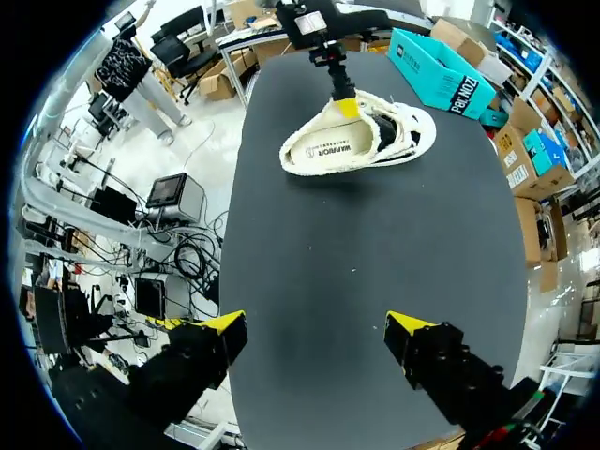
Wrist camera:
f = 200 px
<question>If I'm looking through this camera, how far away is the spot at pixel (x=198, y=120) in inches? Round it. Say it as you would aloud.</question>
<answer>fifty-six inches</answer>
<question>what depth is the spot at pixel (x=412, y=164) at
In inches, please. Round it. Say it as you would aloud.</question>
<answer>thirteen inches</answer>
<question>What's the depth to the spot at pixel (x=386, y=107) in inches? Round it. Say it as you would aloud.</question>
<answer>nine inches</answer>
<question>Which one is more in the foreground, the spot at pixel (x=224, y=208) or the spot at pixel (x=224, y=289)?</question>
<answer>the spot at pixel (x=224, y=289)</answer>
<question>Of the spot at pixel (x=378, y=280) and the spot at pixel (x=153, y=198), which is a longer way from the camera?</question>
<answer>the spot at pixel (x=153, y=198)</answer>
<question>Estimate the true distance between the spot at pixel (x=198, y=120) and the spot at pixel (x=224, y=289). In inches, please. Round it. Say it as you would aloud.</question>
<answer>seventy-seven inches</answer>
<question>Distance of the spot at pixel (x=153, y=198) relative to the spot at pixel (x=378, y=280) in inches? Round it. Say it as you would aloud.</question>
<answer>forty-six inches</answer>
